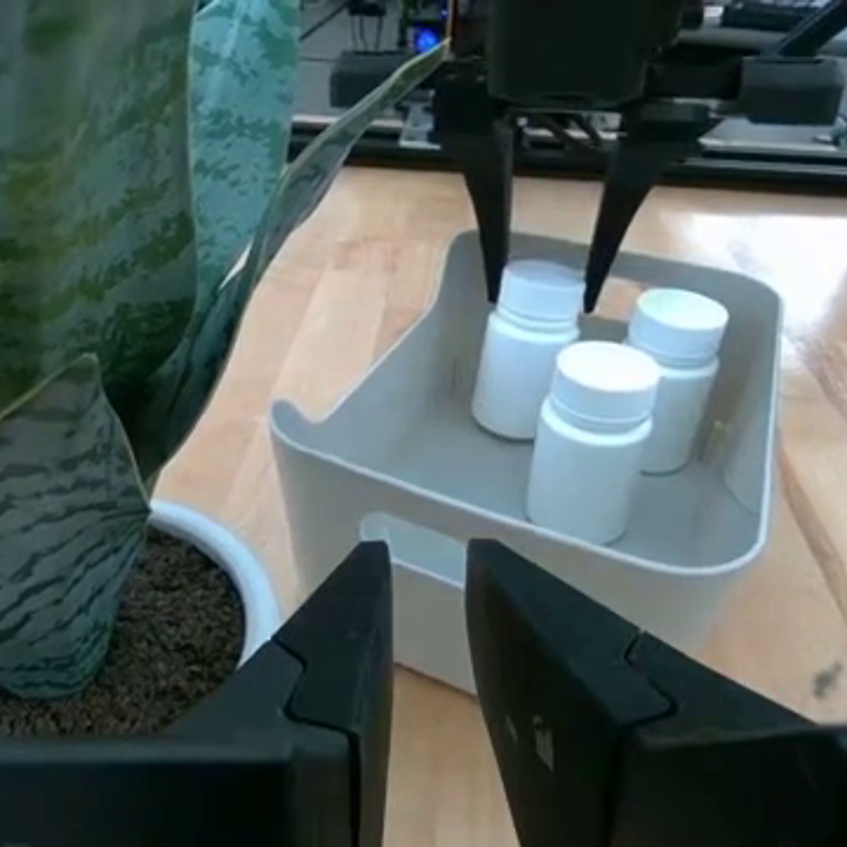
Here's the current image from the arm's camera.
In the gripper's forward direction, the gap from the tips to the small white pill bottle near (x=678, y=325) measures 7 inches.
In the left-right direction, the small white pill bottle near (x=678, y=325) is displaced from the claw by 4 inches right.
